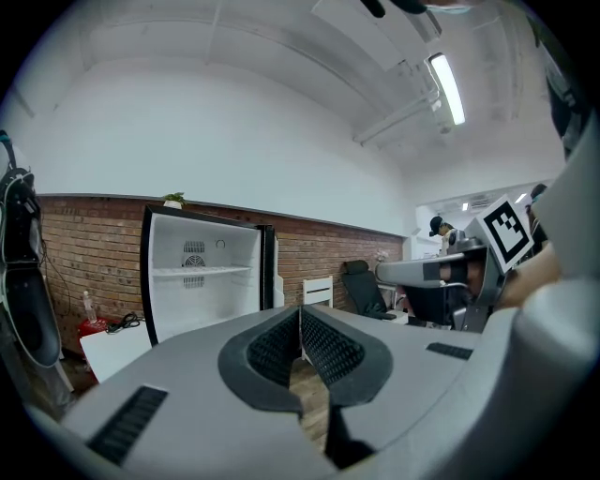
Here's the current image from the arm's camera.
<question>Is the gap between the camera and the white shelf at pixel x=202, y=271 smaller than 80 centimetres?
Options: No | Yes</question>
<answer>Yes</answer>
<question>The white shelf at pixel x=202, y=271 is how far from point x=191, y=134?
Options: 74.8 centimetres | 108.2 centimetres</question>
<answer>108.2 centimetres</answer>
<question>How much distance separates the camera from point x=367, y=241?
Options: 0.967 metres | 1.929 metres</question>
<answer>1.929 metres</answer>
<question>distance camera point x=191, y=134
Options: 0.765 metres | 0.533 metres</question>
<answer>0.765 metres</answer>
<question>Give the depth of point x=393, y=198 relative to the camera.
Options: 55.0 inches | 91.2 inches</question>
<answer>91.2 inches</answer>
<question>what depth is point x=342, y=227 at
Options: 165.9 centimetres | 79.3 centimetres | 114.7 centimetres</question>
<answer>165.9 centimetres</answer>
